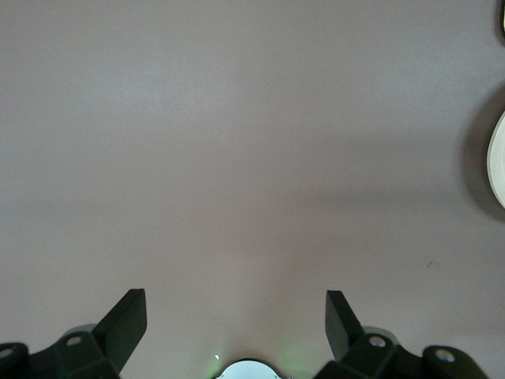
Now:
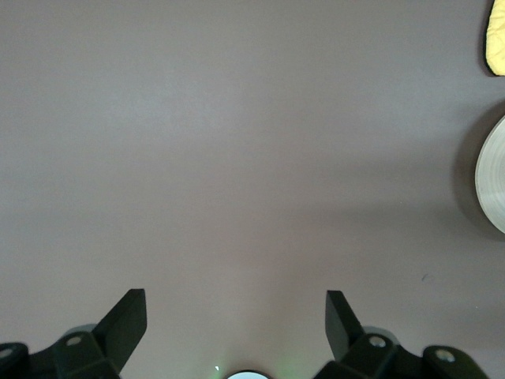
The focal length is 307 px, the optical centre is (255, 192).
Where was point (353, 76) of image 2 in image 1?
[356, 50]
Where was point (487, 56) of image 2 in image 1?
[503, 24]
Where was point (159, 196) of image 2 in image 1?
[152, 184]
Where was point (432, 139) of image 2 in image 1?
[441, 118]
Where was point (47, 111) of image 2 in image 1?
[28, 96]
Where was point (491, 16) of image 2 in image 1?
out of view
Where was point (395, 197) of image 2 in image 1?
[401, 181]
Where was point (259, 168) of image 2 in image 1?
[255, 153]
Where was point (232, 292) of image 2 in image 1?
[230, 282]
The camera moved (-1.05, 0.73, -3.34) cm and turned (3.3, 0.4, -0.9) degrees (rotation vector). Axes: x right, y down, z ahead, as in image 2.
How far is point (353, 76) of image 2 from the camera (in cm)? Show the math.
In image 1: (356, 50)
Lens distortion: small
Corrected for the turn = (356, 50) rotated by (-3.3, -0.4, 0.9) degrees = (353, 73)
Disparity in y = 73 − 76 = -3 px, too small to triangulate
Depth by eye ≈ 58.5 cm
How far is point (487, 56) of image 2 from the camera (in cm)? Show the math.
In image 1: (503, 24)
Lens distortion: small
Corrected for the turn = (503, 24) rotated by (-3.3, -0.4, 0.9) degrees = (495, 51)
Disparity in x = 495 − 487 = 8 px, too small to triangulate
Depth by eye ≈ 56.0 cm
